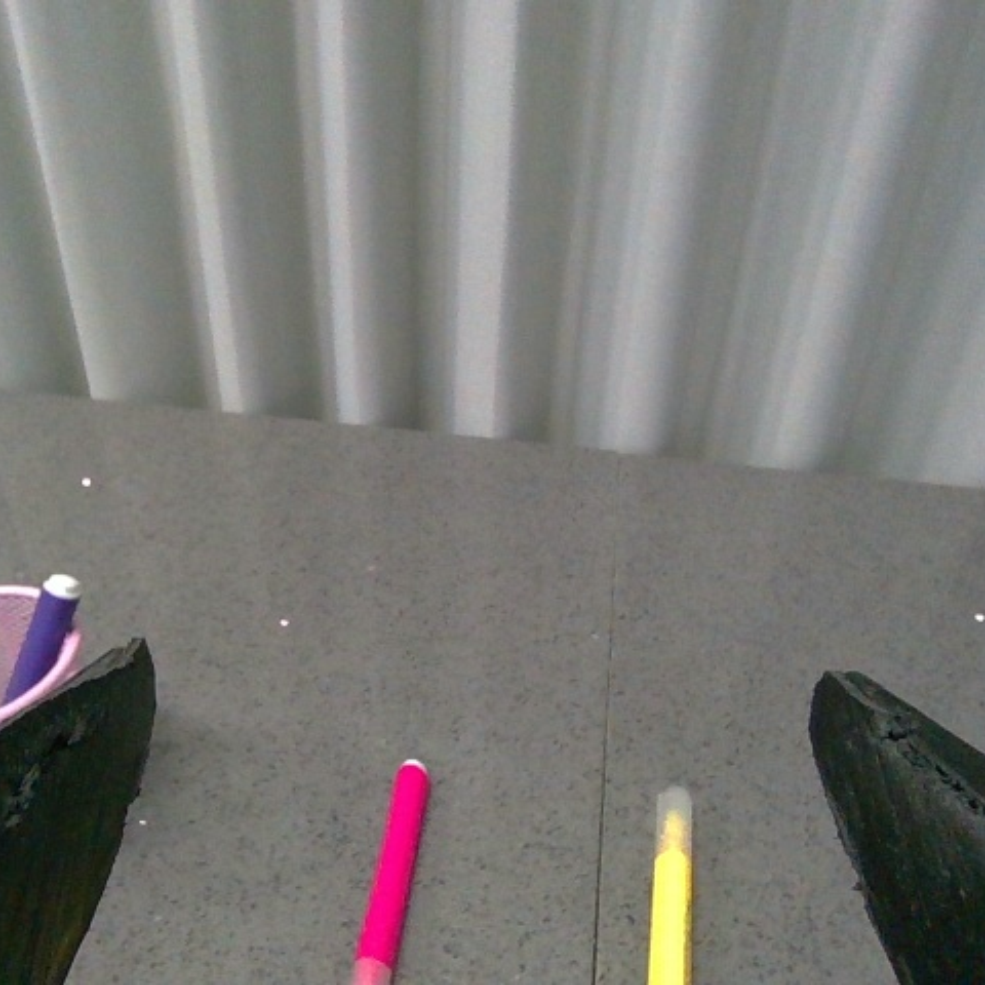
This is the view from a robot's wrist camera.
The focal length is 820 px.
Query: Based on this camera view, which vertical direction (down or up) increases the gripper's clearance from the pink pen at pixel (380, 934)?
Result: up
Query: Tell me if the gripper is on the right or left side of the purple pen at pixel (60, 594) as shown in the photo.
Result: right
Query: Is the yellow pen at pixel (672, 887) sitting left or right of the purple pen at pixel (60, 594) in the photo?
Result: right
Query: Direction in the image for moving the yellow pen at pixel (672, 887) to the purple pen at pixel (60, 594)? Answer up or down.
Result: up
Query: Given that the yellow pen at pixel (672, 887) won't move, must the pink pen at pixel (380, 934) go left or right to reach it?
Result: right
